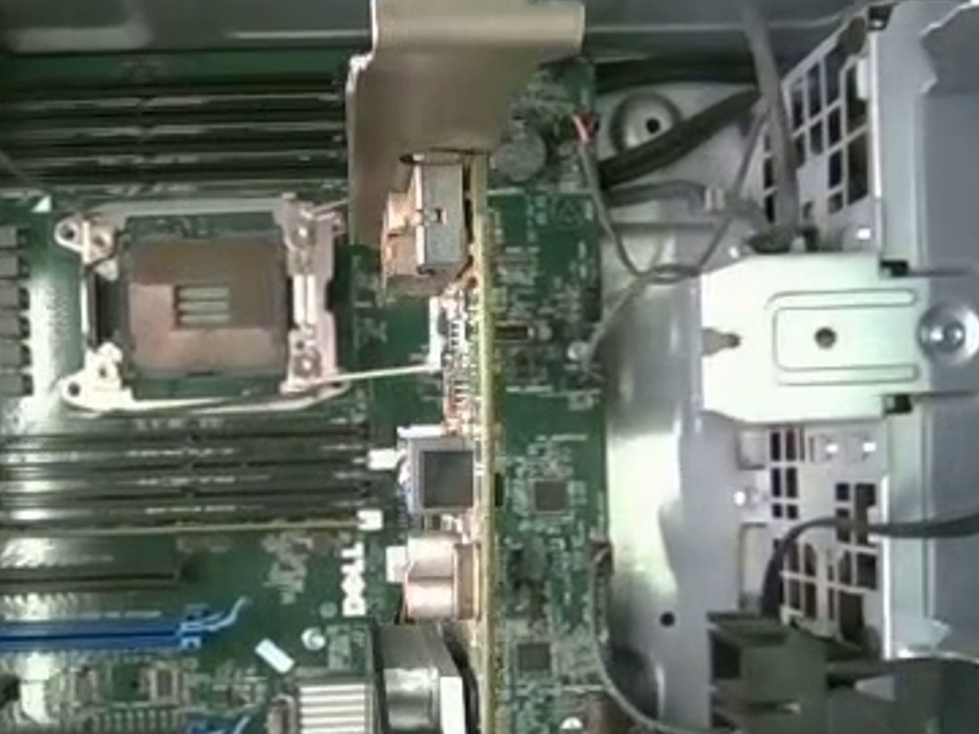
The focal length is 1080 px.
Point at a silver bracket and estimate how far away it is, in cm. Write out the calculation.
Position in the image: (814, 335)
Endpoints: (843, 253), (849, 419)
Apparent size = √((849 - 843)² + (419 - 253)²) = 166 px
Physical size ≈ 4.8 cm
Depth = focal length × physical size / apparent size = 1080 × 4.8 / 166 = 31.2 cm
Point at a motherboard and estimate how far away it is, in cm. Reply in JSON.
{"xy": [131, 436], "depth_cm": 38.2}
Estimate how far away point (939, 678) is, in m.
0.307
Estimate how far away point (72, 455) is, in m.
0.382
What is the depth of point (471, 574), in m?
0.148
